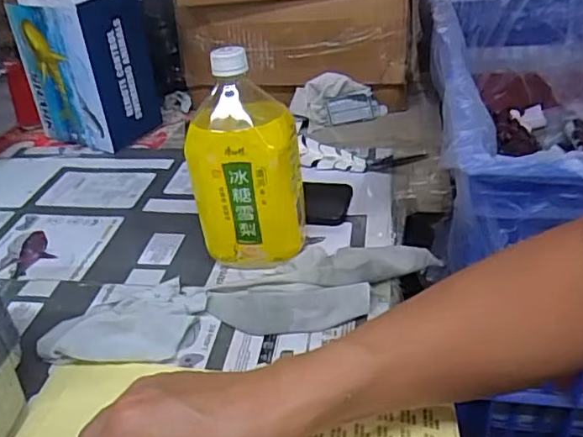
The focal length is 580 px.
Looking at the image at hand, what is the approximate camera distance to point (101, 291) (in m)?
0.548

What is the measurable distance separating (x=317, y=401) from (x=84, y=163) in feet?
1.960

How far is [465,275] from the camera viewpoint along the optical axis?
14.95 inches

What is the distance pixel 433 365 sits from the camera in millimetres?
349

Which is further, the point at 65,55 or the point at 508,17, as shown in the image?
the point at 508,17

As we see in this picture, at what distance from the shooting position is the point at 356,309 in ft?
1.612

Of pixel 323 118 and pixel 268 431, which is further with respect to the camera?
pixel 323 118

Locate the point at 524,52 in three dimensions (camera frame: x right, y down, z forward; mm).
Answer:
(466, -333, 1201)

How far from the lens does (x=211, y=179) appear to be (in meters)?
0.508

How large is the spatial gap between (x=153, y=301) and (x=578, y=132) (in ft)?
3.488

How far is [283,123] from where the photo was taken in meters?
0.500

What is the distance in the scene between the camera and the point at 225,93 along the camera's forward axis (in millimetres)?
535

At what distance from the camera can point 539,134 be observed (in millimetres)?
1267

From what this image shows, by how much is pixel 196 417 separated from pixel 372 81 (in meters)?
0.672

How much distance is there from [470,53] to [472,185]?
0.820 meters

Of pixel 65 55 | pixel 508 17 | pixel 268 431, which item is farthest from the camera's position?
pixel 508 17

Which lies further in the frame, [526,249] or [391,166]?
[391,166]

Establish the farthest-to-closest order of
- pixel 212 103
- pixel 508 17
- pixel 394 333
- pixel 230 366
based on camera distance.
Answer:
pixel 508 17 > pixel 212 103 > pixel 230 366 > pixel 394 333

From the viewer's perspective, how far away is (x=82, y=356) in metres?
0.454

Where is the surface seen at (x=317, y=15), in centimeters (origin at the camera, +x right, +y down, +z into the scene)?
(3.5, -28.5, 82.4)

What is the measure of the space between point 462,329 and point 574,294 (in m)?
0.068

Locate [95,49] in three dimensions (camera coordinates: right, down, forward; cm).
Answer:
(-25.6, -22.0, 74.1)

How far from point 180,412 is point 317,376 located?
0.079 m
